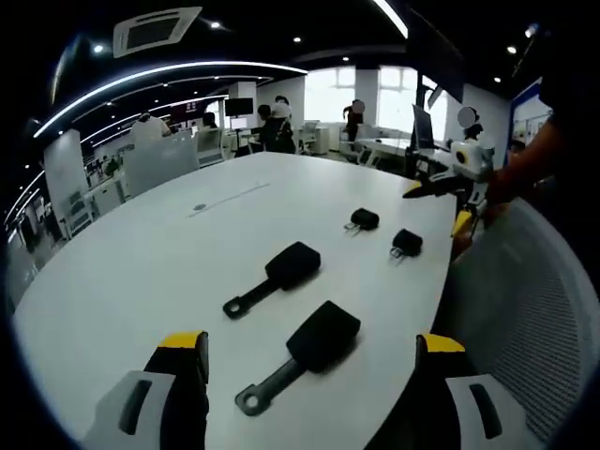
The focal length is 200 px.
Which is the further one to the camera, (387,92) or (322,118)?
(322,118)

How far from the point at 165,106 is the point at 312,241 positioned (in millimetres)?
6947

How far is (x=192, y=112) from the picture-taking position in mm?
4370

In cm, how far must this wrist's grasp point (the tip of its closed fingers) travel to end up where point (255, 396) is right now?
11.8

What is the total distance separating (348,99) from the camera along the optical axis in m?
3.94

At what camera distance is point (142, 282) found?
25.6 centimetres

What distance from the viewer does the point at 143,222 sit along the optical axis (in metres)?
0.42

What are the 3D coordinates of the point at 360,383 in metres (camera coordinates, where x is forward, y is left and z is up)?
(0.161, -0.055, -0.154)

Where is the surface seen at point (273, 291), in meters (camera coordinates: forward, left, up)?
(0.265, 0.048, -0.075)

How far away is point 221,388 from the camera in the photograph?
0.15 meters

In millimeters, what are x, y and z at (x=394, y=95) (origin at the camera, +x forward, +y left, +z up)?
(3306, -1942, 3190)

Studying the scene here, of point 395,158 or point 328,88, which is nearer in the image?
point 395,158

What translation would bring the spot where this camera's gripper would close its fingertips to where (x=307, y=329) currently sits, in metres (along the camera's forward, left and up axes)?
(0.075, 0.003, -0.037)

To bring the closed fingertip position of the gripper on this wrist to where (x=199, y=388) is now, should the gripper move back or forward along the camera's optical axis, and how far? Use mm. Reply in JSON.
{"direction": "back", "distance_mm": 63}

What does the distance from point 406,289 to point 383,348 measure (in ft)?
0.35

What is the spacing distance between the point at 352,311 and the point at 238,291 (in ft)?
0.52

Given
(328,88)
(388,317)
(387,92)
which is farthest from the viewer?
(328,88)

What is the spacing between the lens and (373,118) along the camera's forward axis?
3867 millimetres

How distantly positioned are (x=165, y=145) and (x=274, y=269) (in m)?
1.04

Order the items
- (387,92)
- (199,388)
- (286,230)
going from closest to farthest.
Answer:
1. (199,388)
2. (286,230)
3. (387,92)

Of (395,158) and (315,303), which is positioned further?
(395,158)

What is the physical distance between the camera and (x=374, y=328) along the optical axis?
0.22m

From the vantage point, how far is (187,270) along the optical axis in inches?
11.39

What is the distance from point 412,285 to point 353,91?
5.11 metres

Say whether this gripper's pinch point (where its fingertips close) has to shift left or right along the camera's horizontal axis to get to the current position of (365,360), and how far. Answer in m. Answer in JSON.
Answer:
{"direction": "right", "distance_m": 0.060}

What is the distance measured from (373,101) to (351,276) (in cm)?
487.6

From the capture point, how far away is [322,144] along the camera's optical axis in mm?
4406
